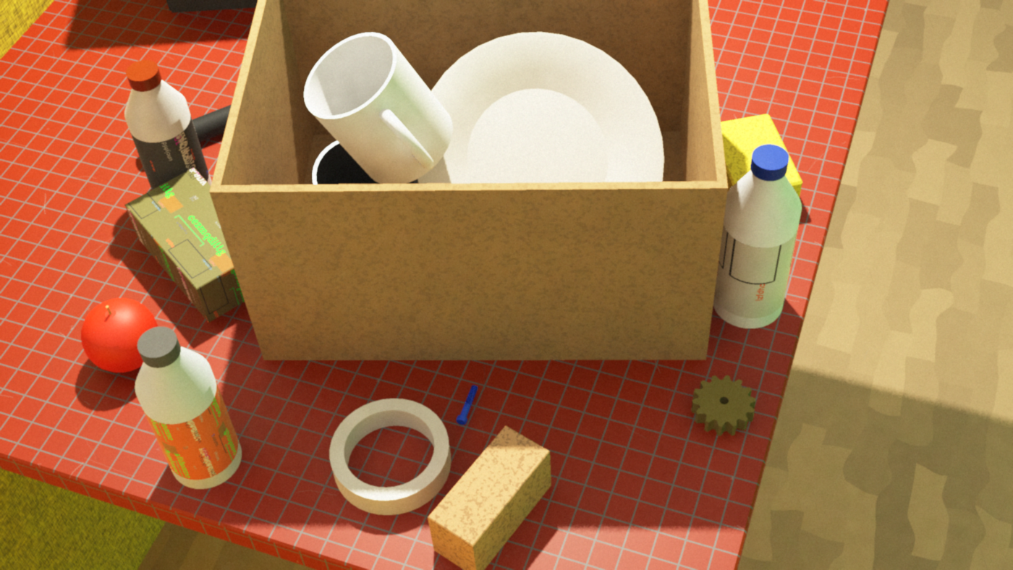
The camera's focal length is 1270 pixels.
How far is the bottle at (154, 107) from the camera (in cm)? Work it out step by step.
Physical size: about 12.0 cm
Endpoints: (139, 60), (177, 176)
Size in the image = sqrt((177 - 139)^2 + (176 - 60)^2) = 122 px
Distance = focal length * physical size / size in the image = 1270 * 12.0 / 122 = 124.9 cm
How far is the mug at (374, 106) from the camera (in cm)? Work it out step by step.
Physical size: about 12.9 cm
Endpoints: (330, 50), (426, 172)
Size in the image = sqrt((426 - 330)^2 + (172 - 50)^2) = 155 px
Distance = focal length * physical size / size in the image = 1270 * 12.9 / 155 = 105.7 cm
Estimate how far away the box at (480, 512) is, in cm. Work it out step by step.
Physical size: about 11.4 cm
Endpoints: (445, 557), (535, 443)
Size in the image = sqrt((535 - 445)^2 + (557 - 443)^2) = 145 px
Distance = focal length * physical size / size in the image = 1270 * 11.4 / 145 = 99.8 cm
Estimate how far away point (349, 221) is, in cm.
100.6
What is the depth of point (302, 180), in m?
1.29
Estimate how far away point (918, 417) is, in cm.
216.5
